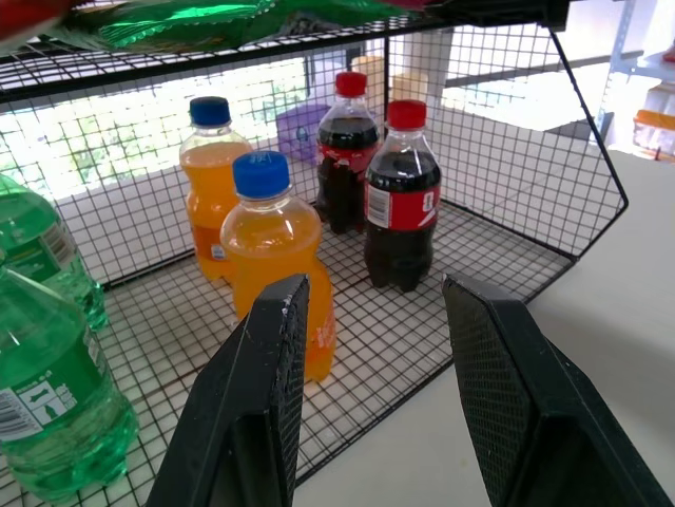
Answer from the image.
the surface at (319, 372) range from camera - 28.3 cm.
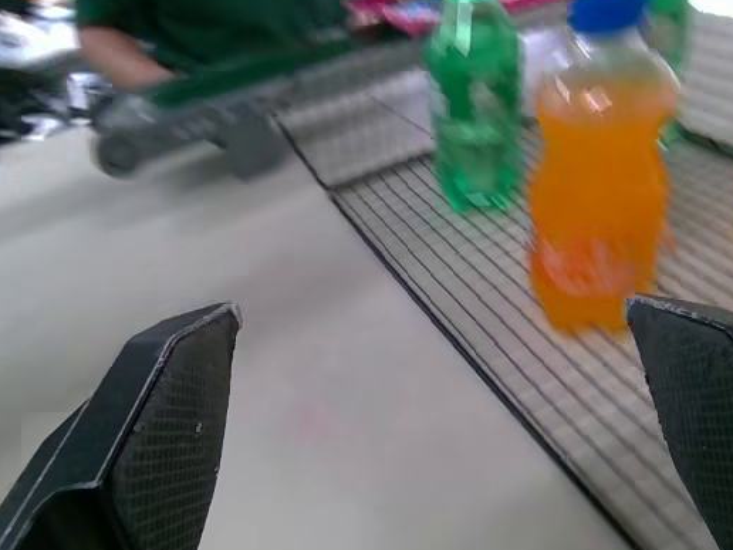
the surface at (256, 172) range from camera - 50.6 cm.
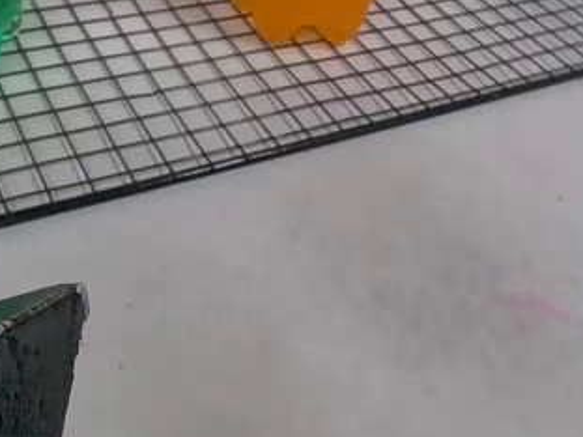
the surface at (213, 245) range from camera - 22.6 cm.
